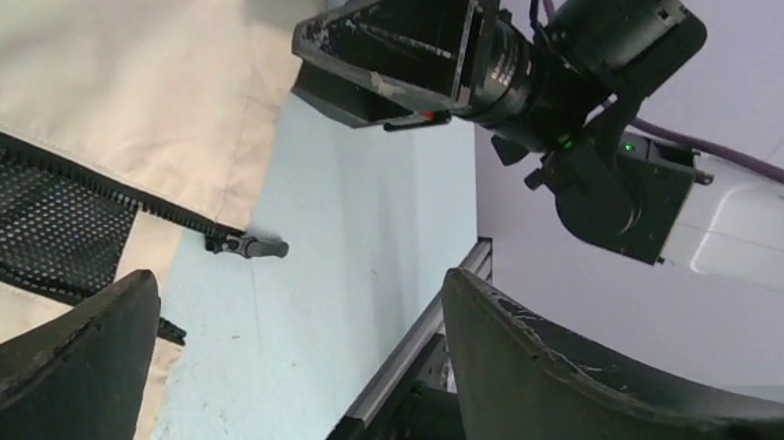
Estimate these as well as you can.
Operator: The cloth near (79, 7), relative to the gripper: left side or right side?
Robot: Left.
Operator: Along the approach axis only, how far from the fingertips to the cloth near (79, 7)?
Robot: About 93 mm.
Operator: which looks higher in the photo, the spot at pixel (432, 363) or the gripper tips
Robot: The gripper tips.
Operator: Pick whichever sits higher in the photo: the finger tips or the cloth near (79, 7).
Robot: The cloth near (79, 7).
